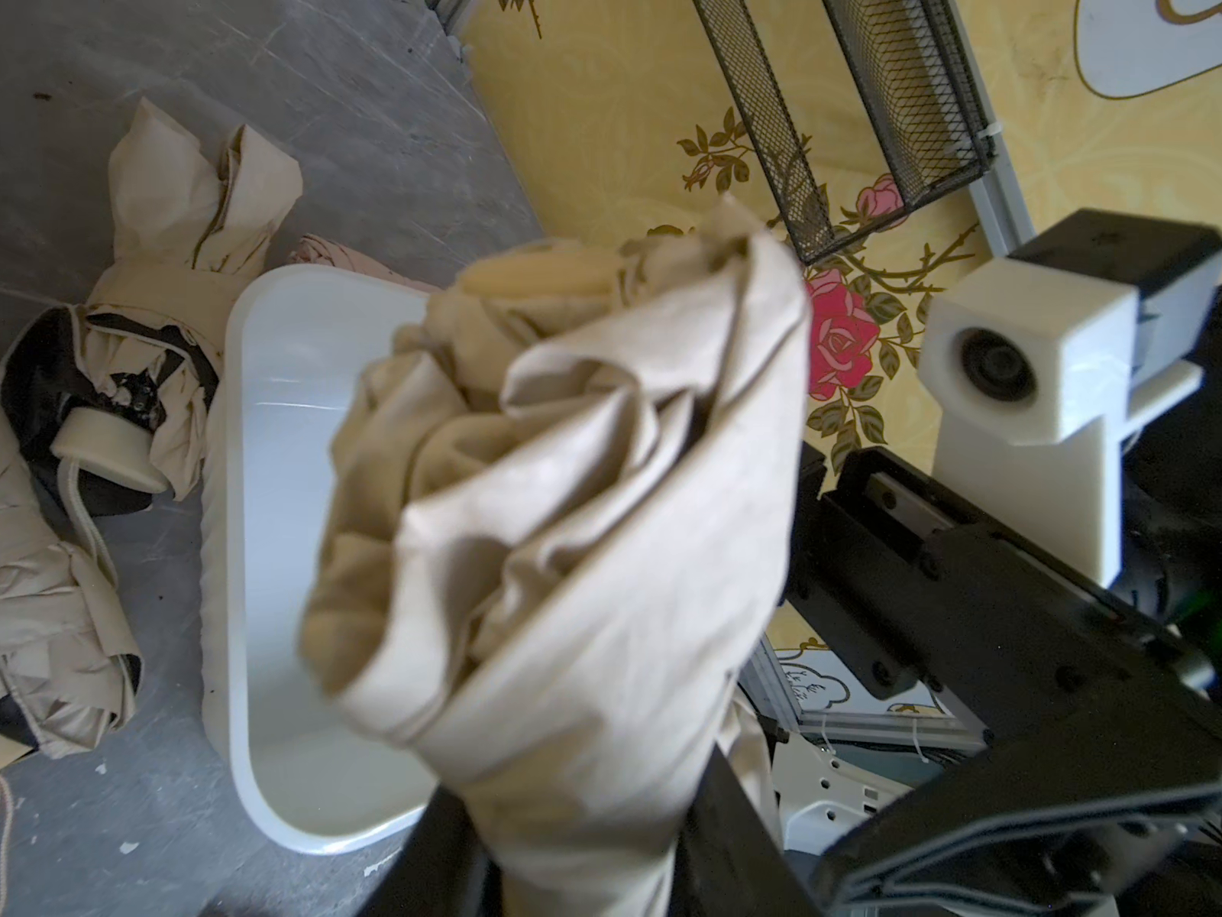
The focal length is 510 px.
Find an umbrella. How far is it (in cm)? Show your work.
Pixel: (111, 371)
Opposite edges: (68, 510), (199, 144)
Size in pixels = sqrt((199 - 68)^2 + (510 - 144)^2) = 389 px
Physical size: about 18.7 cm
Distance from the camera = focal length * physical size / size in pixels = 510 * 18.7 / 389 = 24.5 cm
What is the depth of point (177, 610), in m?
0.287
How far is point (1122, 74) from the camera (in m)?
0.383
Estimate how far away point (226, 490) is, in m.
0.201
